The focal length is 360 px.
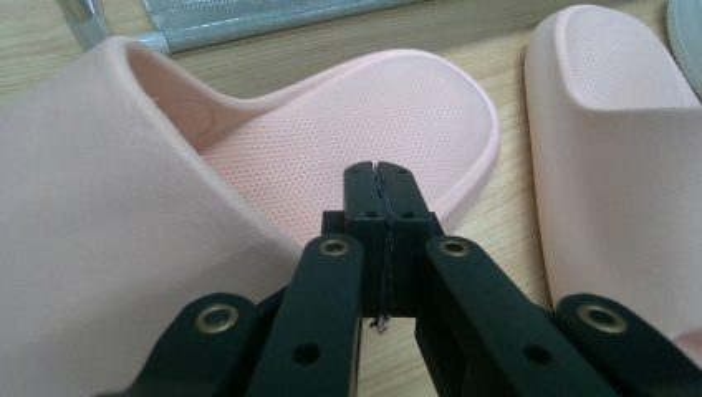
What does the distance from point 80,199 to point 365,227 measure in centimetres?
8.4

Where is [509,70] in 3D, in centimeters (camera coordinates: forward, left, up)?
(22.2, -9.8, 8.0)

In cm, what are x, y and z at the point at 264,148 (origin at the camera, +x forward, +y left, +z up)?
(15.8, 3.8, 2.2)

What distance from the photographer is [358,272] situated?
0.229 ft

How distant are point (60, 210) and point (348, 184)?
3.05 inches

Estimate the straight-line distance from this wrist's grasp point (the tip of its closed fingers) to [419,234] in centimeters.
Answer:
2.8

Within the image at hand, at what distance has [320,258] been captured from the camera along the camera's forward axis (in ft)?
0.243

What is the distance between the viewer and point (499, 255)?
0.540ft

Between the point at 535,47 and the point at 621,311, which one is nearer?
the point at 621,311

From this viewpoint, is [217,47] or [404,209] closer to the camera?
[404,209]

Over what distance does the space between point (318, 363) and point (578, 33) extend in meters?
0.235

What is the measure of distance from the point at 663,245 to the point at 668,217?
10 millimetres

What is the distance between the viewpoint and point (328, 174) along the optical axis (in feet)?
0.513

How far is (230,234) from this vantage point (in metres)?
0.093

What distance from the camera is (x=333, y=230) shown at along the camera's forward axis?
94mm

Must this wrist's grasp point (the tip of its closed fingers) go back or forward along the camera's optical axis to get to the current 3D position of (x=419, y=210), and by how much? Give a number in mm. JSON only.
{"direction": "back", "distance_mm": 23}

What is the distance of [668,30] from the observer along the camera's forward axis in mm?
268

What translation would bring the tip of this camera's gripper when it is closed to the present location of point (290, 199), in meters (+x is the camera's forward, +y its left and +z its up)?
(0.036, 0.035, 0.002)

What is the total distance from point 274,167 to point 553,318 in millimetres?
119

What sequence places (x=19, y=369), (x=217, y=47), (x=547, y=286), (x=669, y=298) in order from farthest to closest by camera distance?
(x=217, y=47), (x=547, y=286), (x=669, y=298), (x=19, y=369)

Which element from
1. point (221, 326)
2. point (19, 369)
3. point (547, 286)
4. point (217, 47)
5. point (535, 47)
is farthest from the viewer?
point (535, 47)

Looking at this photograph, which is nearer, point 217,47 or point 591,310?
point 591,310

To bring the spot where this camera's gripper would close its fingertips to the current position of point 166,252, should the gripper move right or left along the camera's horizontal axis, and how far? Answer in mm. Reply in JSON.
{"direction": "left", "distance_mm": 58}

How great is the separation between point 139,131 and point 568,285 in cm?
16.5

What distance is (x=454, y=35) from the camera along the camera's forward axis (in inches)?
8.96

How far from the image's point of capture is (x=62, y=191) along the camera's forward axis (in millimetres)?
102

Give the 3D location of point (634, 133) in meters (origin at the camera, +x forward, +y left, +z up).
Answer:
(0.140, -0.112, 0.026)
